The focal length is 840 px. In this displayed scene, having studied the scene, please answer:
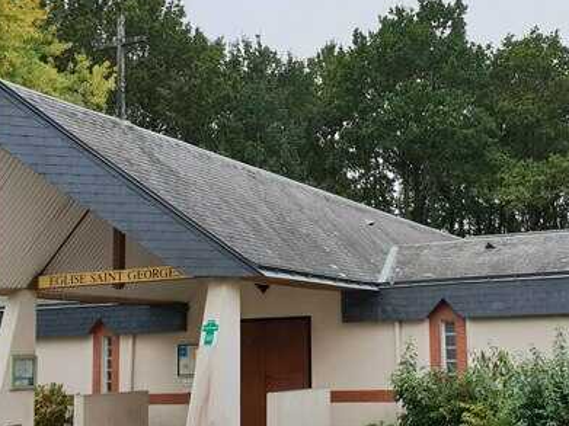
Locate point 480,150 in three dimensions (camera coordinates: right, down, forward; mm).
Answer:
(9084, -2915, 38162)

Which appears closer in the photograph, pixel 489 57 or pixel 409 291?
pixel 409 291

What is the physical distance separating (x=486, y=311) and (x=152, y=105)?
83.4ft

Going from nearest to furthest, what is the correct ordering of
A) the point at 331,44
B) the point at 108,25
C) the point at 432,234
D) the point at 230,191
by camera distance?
the point at 230,191, the point at 432,234, the point at 108,25, the point at 331,44

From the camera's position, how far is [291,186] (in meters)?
20.6

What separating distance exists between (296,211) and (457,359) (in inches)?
186

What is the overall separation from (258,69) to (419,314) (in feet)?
93.4

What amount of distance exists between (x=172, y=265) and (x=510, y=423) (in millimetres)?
5562

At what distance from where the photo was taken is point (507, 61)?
132 feet

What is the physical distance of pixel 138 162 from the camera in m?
13.7

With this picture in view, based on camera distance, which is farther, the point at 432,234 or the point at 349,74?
the point at 349,74

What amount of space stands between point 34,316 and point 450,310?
24.6 ft

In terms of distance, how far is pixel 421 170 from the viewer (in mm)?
40689

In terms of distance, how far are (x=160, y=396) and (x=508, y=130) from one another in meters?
26.0

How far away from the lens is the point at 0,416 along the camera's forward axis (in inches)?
549

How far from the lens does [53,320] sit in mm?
20405

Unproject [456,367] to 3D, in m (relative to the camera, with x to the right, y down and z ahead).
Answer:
(3.29, 2.96, 15.77)

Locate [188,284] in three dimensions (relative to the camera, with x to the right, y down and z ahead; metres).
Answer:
(-1.96, 1.48, 17.62)

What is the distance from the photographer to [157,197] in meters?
12.3

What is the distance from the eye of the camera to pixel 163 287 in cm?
1766

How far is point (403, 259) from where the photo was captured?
18.7m

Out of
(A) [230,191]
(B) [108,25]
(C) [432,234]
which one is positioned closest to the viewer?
(A) [230,191]
